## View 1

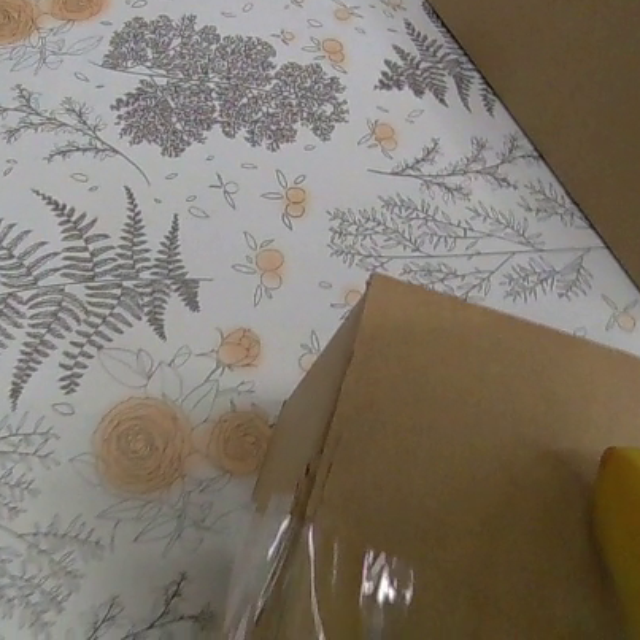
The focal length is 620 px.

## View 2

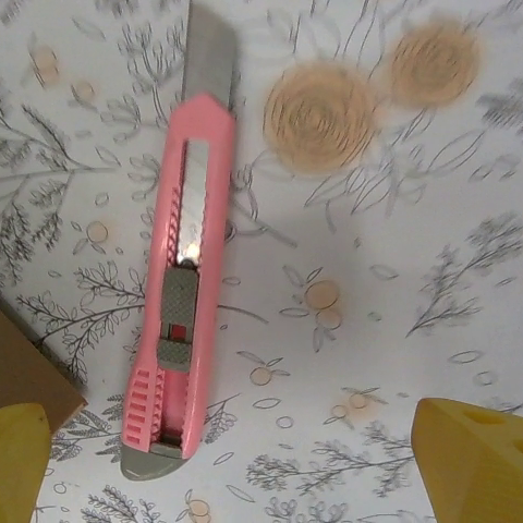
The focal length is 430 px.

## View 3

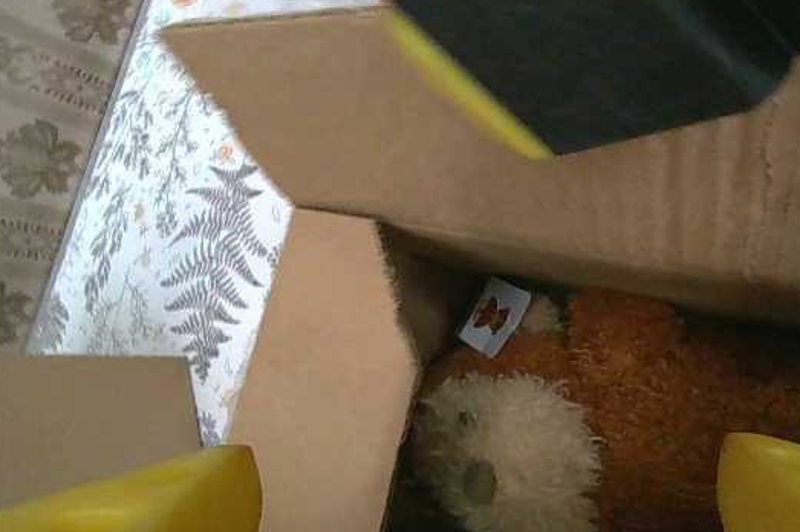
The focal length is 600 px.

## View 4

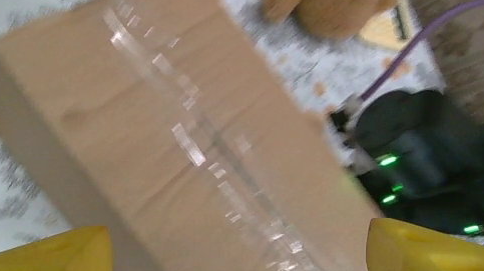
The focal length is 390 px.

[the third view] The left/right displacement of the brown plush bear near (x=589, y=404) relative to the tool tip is 41 millimeters to the right.
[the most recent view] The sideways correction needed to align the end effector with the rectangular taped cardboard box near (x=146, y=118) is 46 millimeters to the left.
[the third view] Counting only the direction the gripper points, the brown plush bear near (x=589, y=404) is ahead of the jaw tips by 101 millimeters.
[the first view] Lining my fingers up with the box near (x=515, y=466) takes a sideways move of 38 millimeters to the right.
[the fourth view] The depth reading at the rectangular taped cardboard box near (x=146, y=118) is 208 millimeters.
